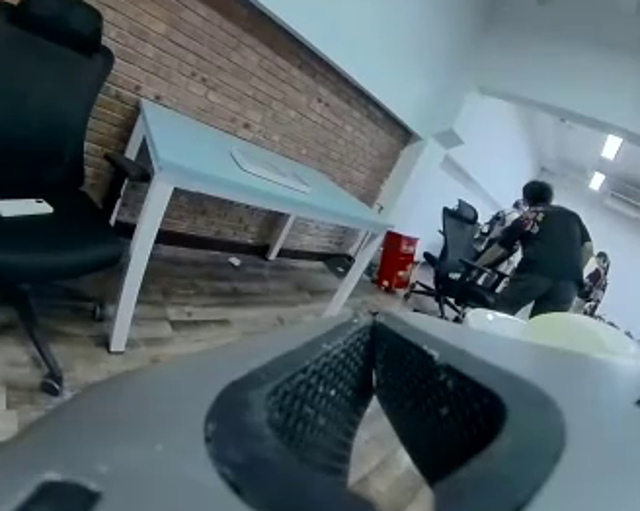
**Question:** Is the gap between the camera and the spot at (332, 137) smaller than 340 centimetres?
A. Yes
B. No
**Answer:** A

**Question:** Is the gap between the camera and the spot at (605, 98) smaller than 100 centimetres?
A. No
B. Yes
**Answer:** A

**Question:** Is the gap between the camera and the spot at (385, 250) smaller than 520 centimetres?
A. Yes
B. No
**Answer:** A

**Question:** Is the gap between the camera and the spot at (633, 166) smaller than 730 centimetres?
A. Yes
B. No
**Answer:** A

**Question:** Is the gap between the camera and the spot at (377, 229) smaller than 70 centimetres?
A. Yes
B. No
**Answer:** B

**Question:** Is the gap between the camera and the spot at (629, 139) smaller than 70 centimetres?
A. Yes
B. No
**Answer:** B

